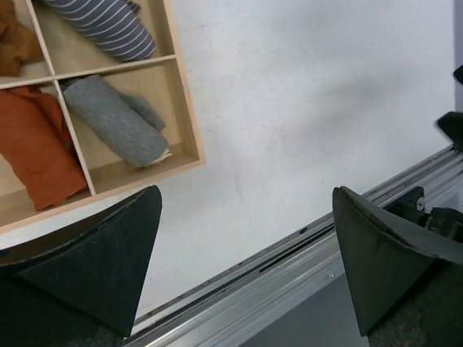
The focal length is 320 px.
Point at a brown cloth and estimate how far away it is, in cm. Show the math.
Pixel: (35, 137)
Edges: (15, 87), (55, 204)
Apparent size = sqrt((55 - 15)^2 + (204 - 87)^2) = 124 px
Real size ≈ 10.1 cm
Depth = focal length * real size / apparent size = 320 * 10.1 / 124 = 26.1 cm
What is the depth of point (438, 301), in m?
0.06
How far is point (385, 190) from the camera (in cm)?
62.3
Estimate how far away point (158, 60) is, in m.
0.31
